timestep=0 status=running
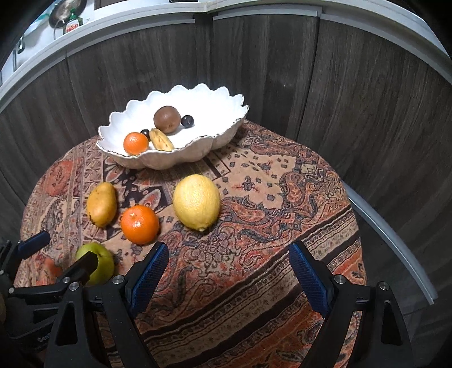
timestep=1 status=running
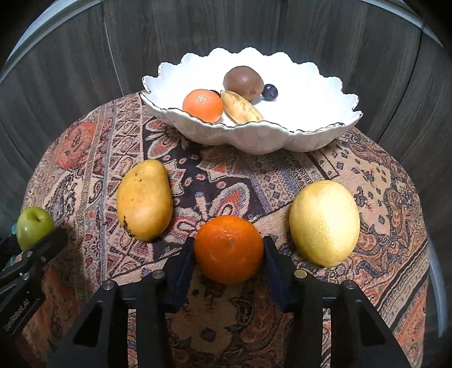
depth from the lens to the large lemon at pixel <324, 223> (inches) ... 3.7
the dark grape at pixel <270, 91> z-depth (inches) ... 8.8
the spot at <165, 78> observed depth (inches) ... 7.9
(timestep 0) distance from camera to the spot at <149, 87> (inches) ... 16.8
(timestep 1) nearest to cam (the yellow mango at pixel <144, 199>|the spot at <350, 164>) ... yellow mango at pixel <144, 199>
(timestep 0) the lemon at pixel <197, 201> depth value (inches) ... 6.8
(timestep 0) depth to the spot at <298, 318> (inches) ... 5.1
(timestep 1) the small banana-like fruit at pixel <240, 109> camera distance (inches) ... 7.1
